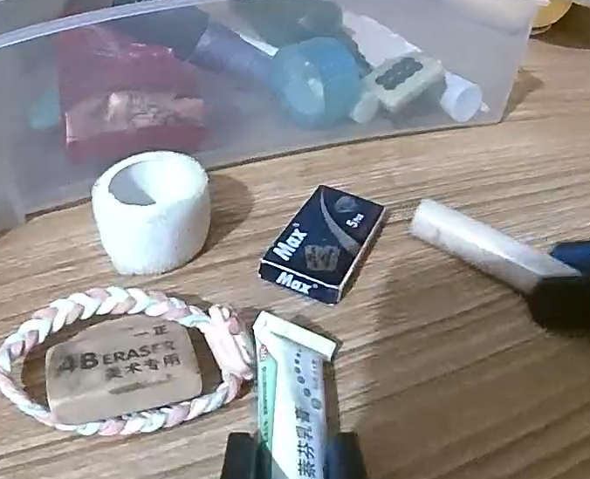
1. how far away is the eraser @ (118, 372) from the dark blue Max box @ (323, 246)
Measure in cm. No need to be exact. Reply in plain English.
The distance of the dark blue Max box @ (323, 246) from the eraser @ (118, 372) is about 8cm.
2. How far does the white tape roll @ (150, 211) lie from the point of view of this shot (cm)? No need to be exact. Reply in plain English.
Looking through the camera, the white tape roll @ (150, 211) is about 16cm away.
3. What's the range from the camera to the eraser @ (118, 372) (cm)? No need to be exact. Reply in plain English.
In camera coordinates, the eraser @ (118, 372) has a depth of 13cm.
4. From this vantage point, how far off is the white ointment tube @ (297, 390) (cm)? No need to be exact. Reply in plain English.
From where the picture was taken, the white ointment tube @ (297, 390) is about 13cm away.
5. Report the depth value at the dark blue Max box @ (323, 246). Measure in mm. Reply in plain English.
The dark blue Max box @ (323, 246) is at a depth of 177mm.
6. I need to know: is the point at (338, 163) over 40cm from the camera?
No.
